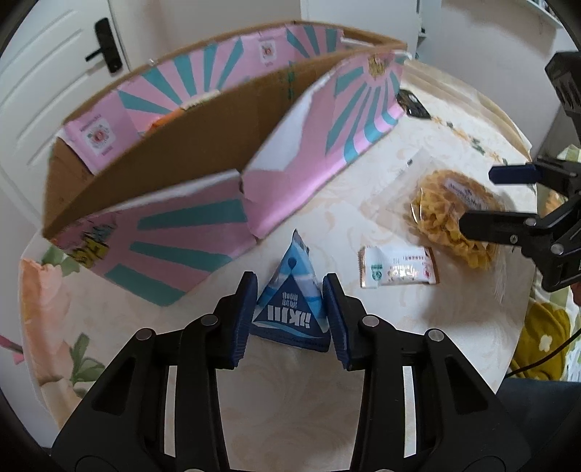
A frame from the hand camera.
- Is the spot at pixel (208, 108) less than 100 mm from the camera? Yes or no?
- Yes
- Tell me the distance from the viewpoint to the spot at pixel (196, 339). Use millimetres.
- Roughly 63 mm from the viewpoint.
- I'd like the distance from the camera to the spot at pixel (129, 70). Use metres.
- Depth: 0.579 m.
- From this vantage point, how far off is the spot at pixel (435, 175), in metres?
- Approximately 0.153 m.
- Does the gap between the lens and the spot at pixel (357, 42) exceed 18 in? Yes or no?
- No
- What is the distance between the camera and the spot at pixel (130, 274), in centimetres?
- The camera is 8.8 cm from the spot at pixel (130, 274).
